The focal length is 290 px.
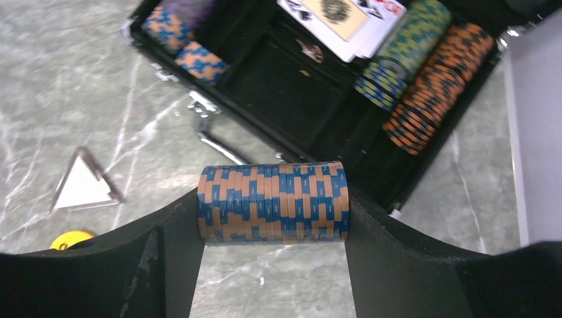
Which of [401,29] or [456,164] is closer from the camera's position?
[401,29]

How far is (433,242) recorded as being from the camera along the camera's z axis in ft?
0.260

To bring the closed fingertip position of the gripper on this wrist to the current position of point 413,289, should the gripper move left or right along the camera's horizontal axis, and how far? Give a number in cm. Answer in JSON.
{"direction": "right", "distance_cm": 3.3}

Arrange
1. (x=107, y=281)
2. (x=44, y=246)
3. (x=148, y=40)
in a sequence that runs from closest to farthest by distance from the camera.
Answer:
1. (x=107, y=281)
2. (x=148, y=40)
3. (x=44, y=246)

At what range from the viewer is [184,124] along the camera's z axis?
289mm

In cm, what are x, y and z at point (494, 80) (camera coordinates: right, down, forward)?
(21.9, -8.1, 29.9)

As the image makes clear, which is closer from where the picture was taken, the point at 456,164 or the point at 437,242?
the point at 437,242

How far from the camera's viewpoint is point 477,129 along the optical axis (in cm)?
29.4

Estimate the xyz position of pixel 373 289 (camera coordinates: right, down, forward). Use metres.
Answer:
(0.027, 0.041, 0.089)

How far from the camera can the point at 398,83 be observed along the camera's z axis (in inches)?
9.86

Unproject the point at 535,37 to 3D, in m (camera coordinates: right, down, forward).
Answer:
(0.257, -0.124, 0.293)

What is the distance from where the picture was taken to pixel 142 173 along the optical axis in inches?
11.21

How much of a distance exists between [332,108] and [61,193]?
0.904ft

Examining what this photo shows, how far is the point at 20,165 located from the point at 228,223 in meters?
0.288

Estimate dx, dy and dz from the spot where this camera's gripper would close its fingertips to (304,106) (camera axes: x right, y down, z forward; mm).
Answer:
(24, -69, 135)

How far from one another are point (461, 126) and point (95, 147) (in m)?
0.372

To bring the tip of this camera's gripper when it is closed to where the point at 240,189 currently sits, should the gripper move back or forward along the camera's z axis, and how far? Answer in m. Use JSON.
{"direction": "back", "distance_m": 0.024}

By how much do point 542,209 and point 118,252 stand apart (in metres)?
0.368

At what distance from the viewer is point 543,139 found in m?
0.292

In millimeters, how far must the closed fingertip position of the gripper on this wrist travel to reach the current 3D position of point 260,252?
152

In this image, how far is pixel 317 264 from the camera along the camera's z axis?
0.281 meters

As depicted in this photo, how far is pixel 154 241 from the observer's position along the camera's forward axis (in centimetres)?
8.4

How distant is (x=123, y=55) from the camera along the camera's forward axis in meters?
0.293

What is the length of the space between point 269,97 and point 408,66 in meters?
0.130

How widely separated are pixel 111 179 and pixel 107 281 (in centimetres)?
26.0

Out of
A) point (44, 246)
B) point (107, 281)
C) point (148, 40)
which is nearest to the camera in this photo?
point (107, 281)

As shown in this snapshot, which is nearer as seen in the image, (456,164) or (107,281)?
(107,281)
